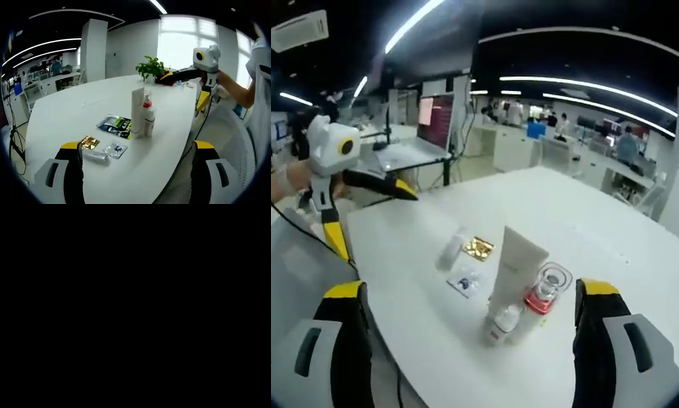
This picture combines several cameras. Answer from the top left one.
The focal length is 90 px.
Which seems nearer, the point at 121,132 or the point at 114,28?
the point at 121,132

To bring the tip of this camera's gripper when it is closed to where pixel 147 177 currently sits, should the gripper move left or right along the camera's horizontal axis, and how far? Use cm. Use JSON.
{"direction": "right", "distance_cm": 3.0}

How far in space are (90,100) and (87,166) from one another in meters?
0.479

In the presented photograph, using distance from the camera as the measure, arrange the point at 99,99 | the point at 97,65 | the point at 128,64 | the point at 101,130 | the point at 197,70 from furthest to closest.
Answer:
the point at 128,64 > the point at 97,65 > the point at 99,99 > the point at 101,130 > the point at 197,70

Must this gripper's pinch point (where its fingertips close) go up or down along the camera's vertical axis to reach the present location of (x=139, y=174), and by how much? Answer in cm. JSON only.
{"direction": "down", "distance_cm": 15.2}

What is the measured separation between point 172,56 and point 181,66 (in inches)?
14.24

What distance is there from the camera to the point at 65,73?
2089 mm

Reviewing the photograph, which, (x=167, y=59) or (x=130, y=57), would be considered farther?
(x=130, y=57)

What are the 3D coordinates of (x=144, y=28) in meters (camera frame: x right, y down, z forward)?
(0.246, -2.338, 2.161)

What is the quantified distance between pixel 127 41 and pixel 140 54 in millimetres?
742

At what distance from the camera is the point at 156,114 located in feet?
1.603

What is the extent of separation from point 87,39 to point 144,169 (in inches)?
122.12

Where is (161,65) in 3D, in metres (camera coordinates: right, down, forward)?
(0.324, -0.483, 1.083)

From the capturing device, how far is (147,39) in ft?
7.435

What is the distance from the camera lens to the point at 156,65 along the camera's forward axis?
39.85 inches

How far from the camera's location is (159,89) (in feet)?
2.995

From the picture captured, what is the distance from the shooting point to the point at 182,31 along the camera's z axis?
164.6 cm

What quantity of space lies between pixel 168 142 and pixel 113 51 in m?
3.698

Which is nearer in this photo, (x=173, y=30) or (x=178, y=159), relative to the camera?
(x=178, y=159)

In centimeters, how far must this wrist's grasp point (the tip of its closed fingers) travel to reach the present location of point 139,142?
20.4

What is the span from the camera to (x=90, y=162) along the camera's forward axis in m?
0.200

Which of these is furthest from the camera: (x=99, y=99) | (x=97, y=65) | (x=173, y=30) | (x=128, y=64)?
(x=128, y=64)

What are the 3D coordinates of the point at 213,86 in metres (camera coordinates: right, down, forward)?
(0.180, -0.037, 0.152)

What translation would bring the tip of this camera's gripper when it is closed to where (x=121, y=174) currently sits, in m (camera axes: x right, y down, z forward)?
(-0.041, 0.150, 0.063)

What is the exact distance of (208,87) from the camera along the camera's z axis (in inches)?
6.11

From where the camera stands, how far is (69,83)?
98.83 inches

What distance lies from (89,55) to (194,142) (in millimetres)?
3022
